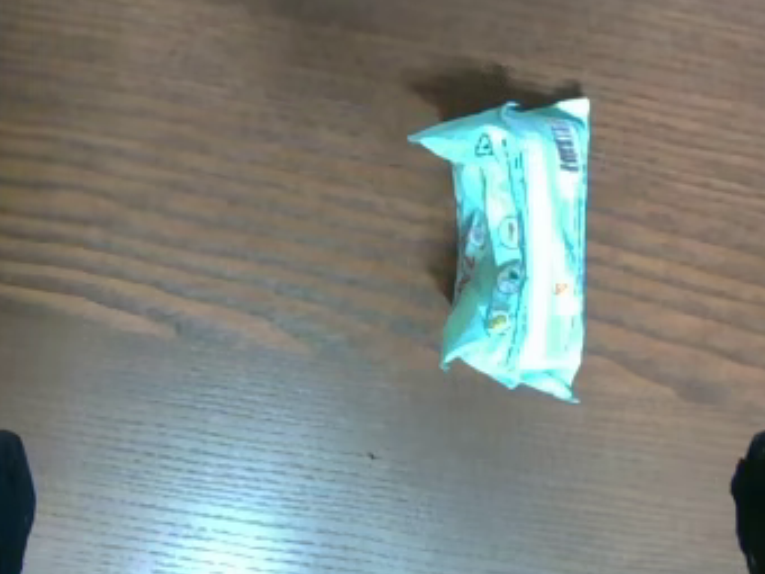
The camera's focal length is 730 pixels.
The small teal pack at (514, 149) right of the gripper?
Yes.

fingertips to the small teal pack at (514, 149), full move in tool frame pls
5.3 centimeters right / 2.8 centimeters down / 19.3 centimeters forward.

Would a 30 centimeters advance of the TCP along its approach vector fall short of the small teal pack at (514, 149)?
No.

